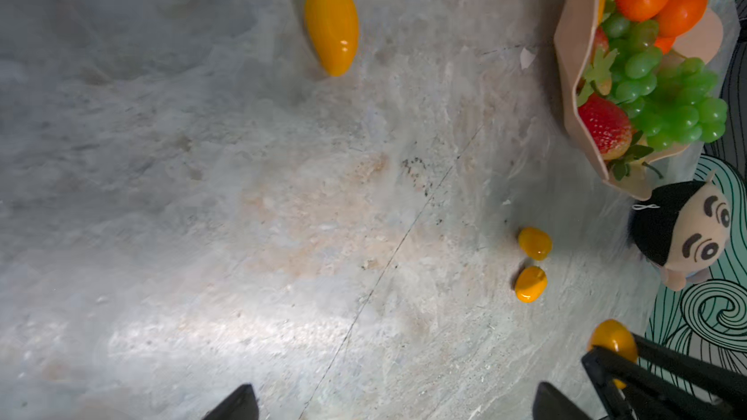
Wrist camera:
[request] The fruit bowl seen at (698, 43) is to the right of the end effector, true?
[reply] Yes
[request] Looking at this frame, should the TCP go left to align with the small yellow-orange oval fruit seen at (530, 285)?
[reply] No
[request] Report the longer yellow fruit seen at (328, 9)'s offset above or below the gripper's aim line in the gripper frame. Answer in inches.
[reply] Up 4.2 in
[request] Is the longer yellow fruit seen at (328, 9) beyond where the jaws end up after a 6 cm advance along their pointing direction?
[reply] Yes
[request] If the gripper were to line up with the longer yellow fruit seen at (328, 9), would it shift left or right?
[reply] Left
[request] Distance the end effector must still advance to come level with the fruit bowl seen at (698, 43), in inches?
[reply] Approximately 11.1 in
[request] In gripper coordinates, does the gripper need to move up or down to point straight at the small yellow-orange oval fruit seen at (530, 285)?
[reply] Down
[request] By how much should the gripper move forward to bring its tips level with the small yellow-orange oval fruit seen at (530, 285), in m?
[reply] Approximately 0.171 m
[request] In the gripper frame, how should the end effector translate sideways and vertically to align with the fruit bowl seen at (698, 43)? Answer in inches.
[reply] Right 11.9 in, up 4.0 in
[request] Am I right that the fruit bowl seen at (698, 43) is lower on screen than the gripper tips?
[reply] No
